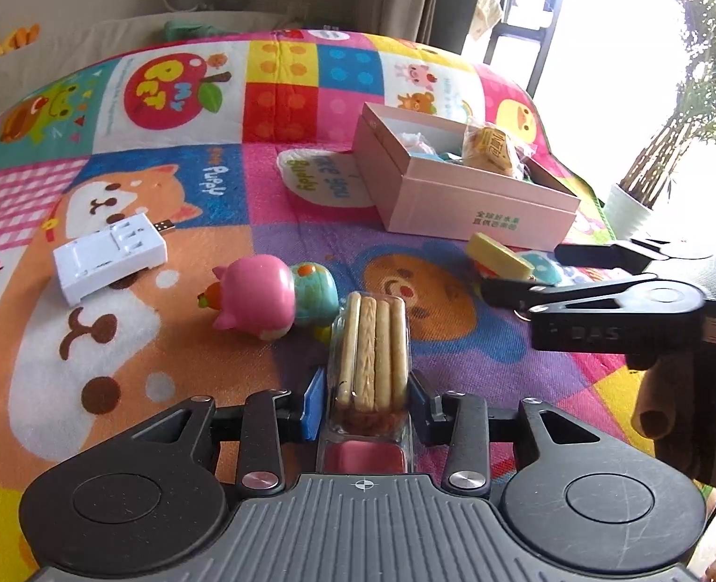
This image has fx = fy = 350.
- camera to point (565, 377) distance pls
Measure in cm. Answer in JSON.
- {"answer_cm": 19.9}
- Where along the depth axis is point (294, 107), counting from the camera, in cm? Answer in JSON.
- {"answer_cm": 40.6}
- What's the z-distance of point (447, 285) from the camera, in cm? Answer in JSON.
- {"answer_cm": 24.6}
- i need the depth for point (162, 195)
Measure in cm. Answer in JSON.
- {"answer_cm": 26.6}
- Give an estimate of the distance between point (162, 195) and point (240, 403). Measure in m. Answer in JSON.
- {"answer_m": 0.214}
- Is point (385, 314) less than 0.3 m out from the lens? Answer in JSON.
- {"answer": true}
